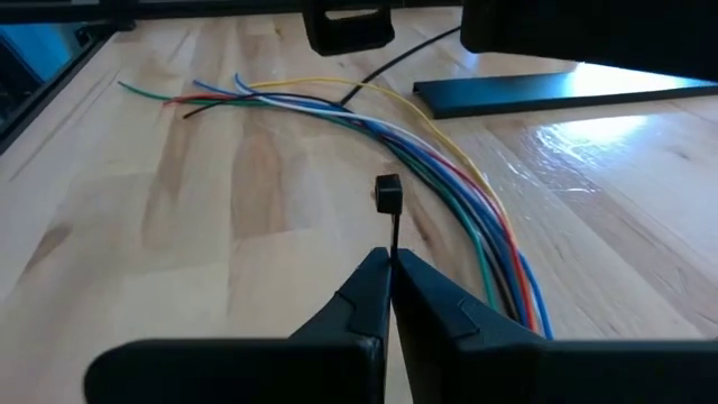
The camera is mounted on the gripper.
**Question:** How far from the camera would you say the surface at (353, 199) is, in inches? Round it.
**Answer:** The camera sees the surface at (353, 199) at a depth of 8 in.

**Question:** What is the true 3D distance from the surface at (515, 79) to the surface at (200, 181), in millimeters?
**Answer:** The 3D distance between the surface at (515, 79) and the surface at (200, 181) comes to 270 mm.

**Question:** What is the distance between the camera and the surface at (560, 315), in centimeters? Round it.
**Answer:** Seen from the camera, the surface at (560, 315) lies at a depth of 14 cm.

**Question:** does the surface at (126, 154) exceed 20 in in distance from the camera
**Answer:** No

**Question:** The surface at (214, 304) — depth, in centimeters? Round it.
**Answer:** From the lens, the surface at (214, 304) is about 15 cm away.

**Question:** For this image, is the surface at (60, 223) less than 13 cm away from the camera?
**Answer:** No

